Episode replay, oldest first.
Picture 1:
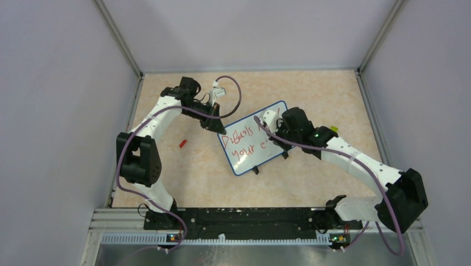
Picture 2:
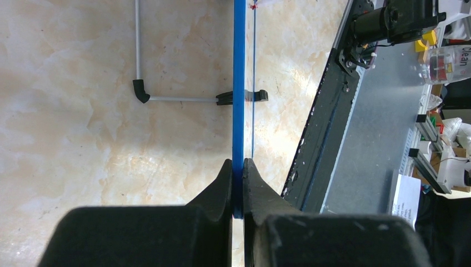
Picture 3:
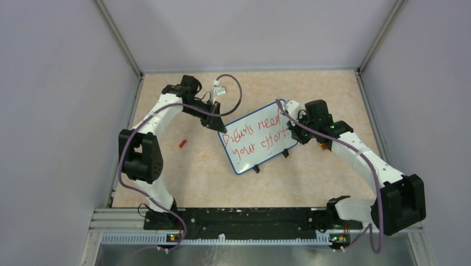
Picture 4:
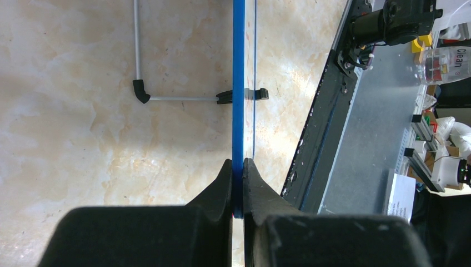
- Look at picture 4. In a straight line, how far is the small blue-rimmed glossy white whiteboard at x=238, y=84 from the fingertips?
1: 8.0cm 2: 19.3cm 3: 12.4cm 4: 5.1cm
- 4
